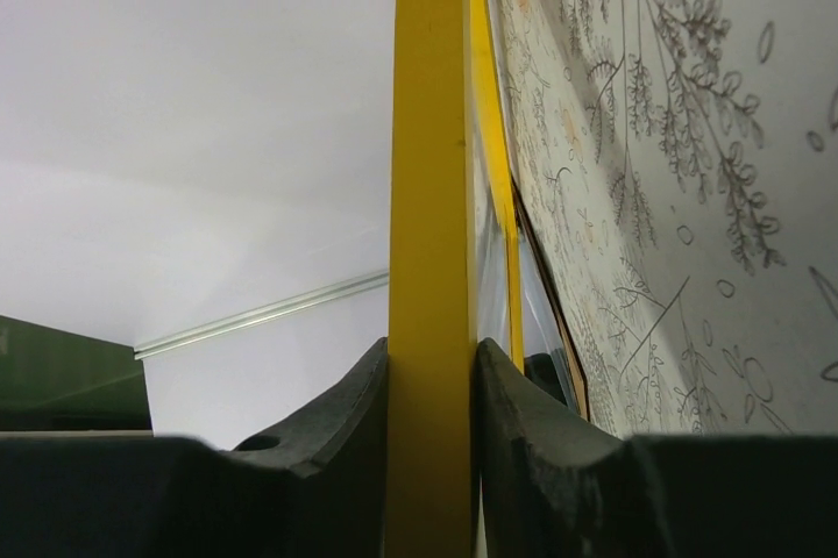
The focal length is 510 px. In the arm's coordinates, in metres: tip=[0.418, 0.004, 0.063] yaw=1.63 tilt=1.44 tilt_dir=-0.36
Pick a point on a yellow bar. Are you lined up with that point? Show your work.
Yellow bar: pixel (432, 227)
Going straight down, the gripper lands at: (640, 290)
Error right in the picture ≈ -0.039 m
Error up in the picture ≈ 0.011 m
Picture right, in the arm's axes = (cos(yaw), sin(yaw)) = (cos(1.63), sin(1.63)) = (-0.059, 0.998)
Picture up, in the arm's axes = (-sin(yaw), cos(yaw)) = (-0.998, -0.059)
Move = error right × picture right + error up × picture up = -0.039 × (-0.059, 0.998) + 0.011 × (-0.998, -0.059) = (-0.009, -0.040) m
Target = tip + move = (0.418, 0.004) + (-0.009, -0.040) = (0.409, -0.036) m
Distance to move = √((-0.009)² + (-0.040)²) = 0.041 m
Lined up (within 0.02 m)? 0.041 ≥ 0.02, so no
